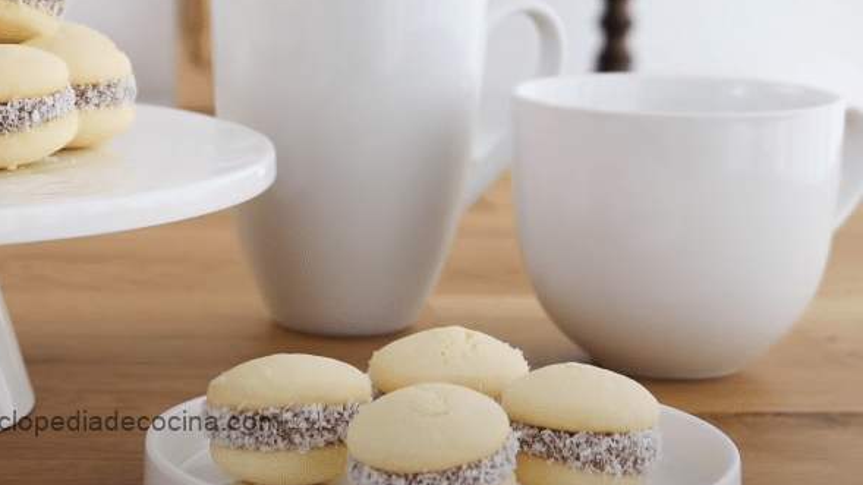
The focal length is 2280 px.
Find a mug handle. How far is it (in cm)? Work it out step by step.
Location: (548, 66)
Edges: (465, 210), (545, 6)
Size in pixels = √((545 − 465)² + (210 − 6)²) = 219 px
True size ≈ 8.0 cm
Depth = focal length × true size ÷ size in pixels = 2280 × 8.0 ÷ 219 = 83.3 cm
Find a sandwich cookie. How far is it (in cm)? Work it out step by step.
Location: (431, 456)
Edges: (349, 453), (513, 459)
Size in pixels = √((513 − 349)² + (459 − 453)²) = 164 px
True size ≈ 4.2 cm
Depth = focal length × true size ÷ size in pixels = 2280 × 4.2 ÷ 164 = 58.4 cm
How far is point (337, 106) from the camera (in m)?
0.776
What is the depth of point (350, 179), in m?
0.781
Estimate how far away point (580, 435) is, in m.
0.593
